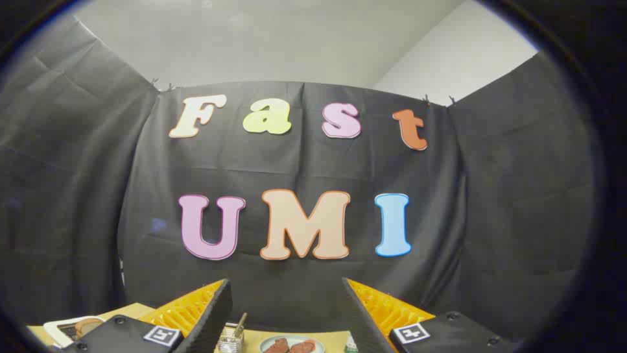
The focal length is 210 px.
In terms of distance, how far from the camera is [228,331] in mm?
438

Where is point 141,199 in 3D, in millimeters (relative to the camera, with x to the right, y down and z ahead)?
(-806, 98, 756)

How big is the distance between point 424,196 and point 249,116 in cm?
91.7

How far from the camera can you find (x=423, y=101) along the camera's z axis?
1.095m

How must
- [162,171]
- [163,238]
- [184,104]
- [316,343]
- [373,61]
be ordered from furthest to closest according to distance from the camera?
[373,61] > [184,104] > [162,171] > [163,238] > [316,343]

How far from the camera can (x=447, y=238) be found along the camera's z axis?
0.797m

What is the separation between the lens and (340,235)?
31.17 inches

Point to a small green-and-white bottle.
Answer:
(351, 346)

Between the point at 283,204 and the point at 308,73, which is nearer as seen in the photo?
the point at 283,204

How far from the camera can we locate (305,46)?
1.785 meters

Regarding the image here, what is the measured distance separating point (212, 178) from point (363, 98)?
2.882 ft

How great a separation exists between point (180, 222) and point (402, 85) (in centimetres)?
214.8

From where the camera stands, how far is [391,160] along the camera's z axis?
92.3 cm

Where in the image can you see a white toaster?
(64, 329)

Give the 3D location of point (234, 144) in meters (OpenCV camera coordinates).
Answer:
(-0.350, -0.173, 0.903)

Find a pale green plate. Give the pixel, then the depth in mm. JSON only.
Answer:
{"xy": [292, 351], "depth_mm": 418}

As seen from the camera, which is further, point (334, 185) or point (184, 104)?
point (184, 104)

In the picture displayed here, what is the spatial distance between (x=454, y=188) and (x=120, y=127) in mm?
1729

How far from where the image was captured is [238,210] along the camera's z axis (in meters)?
0.799

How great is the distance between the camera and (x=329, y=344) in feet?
1.628
